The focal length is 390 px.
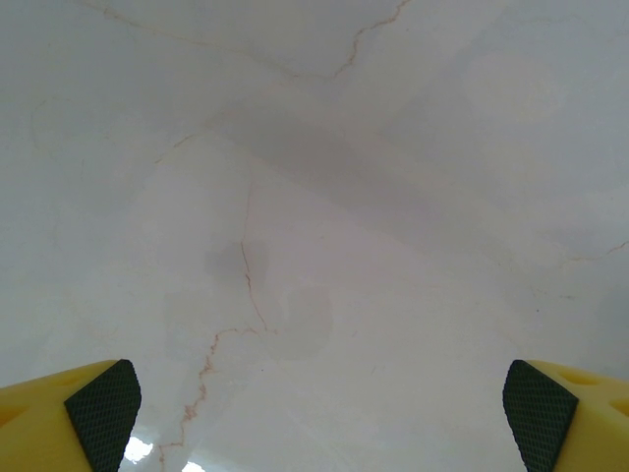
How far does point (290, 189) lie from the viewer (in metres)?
0.21

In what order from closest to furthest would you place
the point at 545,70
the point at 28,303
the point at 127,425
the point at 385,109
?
1. the point at 127,425
2. the point at 28,303
3. the point at 385,109
4. the point at 545,70

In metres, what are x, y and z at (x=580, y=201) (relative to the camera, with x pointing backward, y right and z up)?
(-0.244, 0.169, 0.022)

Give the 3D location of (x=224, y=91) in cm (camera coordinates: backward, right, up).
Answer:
(-20.6, -4.8, 7.7)

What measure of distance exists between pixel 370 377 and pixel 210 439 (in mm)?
88

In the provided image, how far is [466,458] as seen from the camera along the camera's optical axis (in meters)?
0.22

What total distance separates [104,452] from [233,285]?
0.398ft

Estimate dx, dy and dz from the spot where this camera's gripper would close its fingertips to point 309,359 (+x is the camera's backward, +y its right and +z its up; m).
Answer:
(-0.112, -0.005, -0.031)

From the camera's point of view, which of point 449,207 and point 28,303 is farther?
point 449,207

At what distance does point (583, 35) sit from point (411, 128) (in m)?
0.14

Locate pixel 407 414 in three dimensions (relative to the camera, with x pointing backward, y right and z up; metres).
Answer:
(-0.213, 0.051, -0.099)

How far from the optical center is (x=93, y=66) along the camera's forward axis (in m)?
0.19

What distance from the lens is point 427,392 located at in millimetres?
216

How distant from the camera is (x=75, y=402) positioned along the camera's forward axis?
72 mm

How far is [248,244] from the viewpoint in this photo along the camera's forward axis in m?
0.20

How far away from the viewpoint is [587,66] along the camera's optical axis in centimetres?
25.2

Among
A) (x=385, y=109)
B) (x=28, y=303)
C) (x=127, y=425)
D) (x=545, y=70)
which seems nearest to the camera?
(x=127, y=425)

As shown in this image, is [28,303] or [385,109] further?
[385,109]

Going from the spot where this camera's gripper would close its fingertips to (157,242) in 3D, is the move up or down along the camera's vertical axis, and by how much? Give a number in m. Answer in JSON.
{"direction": "up", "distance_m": 0.031}

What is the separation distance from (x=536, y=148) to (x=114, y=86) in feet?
0.81

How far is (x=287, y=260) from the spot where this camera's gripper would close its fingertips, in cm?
11.6

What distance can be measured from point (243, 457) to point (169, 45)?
21.7cm

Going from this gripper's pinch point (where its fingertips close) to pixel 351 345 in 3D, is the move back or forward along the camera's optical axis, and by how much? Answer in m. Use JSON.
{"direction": "forward", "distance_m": 0.116}

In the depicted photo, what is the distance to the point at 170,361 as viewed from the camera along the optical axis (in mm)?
192

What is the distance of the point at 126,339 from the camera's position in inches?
7.43

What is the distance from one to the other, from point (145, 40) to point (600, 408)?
232mm

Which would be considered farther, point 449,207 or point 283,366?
point 449,207
